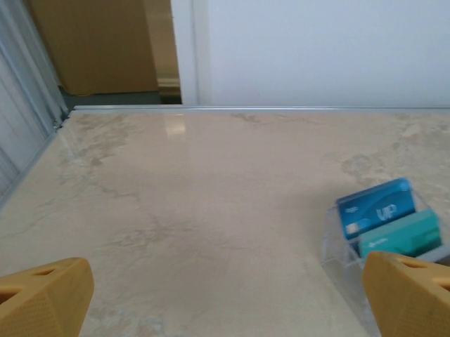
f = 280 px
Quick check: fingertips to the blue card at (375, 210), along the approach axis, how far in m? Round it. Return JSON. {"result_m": 0.15}
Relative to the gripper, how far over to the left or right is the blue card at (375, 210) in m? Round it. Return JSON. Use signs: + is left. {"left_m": -0.15}
